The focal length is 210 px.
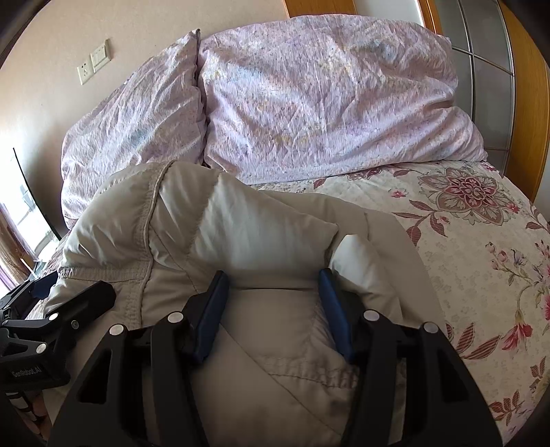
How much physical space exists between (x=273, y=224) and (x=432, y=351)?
0.089 m

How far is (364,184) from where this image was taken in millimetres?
276

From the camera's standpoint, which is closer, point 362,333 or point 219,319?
point 362,333

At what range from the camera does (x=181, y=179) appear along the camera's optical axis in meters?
0.113

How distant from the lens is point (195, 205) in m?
0.110

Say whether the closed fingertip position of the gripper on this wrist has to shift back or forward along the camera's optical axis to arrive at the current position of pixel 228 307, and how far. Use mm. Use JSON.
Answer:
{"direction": "back", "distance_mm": 28}

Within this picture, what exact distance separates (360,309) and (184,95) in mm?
433

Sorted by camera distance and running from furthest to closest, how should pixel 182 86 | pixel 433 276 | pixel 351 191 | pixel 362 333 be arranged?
pixel 182 86, pixel 351 191, pixel 433 276, pixel 362 333

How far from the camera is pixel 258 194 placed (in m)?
0.109

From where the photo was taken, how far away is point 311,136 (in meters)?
0.313

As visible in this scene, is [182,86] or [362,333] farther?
[182,86]

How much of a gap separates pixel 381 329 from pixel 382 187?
245 mm

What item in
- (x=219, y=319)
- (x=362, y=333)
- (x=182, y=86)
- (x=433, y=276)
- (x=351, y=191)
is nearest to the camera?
(x=362, y=333)

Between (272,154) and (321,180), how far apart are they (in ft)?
0.296

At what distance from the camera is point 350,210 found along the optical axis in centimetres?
12.6

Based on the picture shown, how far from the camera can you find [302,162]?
0.323 meters

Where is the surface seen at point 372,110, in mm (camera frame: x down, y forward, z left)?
(-177, 272, -151)

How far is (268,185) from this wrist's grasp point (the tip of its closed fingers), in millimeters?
227

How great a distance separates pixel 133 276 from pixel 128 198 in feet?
0.159

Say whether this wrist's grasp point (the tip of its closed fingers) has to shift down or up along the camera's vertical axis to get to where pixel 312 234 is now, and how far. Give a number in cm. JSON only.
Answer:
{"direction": "up", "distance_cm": 3.1}

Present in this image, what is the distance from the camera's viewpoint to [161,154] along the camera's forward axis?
347 mm

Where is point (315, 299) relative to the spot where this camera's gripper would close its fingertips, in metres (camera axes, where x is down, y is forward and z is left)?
(0.003, -0.024, -0.020)

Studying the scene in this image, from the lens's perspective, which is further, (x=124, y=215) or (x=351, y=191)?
(x=351, y=191)

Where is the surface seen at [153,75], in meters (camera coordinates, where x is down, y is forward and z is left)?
(-0.322, 0.320, 0.265)

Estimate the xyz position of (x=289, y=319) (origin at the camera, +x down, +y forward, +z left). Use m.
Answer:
(0.046, 0.094, -0.007)

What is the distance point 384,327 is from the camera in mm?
61

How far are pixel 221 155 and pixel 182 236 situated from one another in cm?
28.4
